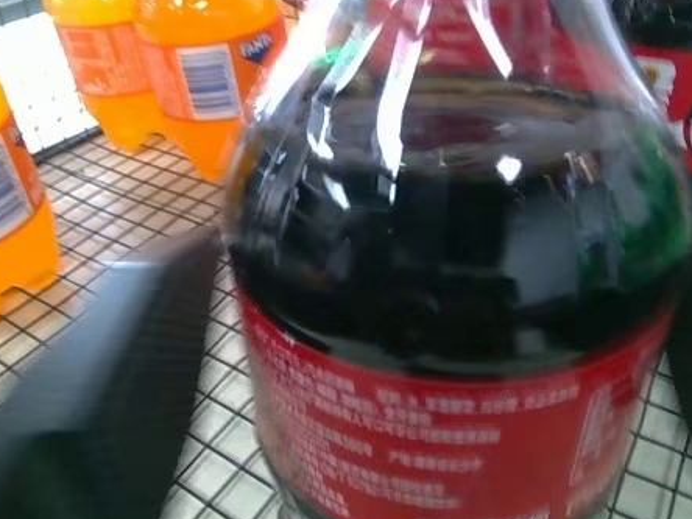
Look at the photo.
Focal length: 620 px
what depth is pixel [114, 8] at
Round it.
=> 27 centimeters.
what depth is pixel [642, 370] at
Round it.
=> 7 centimeters.
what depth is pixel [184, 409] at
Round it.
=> 8 centimeters.
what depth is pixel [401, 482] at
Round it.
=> 7 centimeters.
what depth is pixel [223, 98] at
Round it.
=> 26 centimeters.
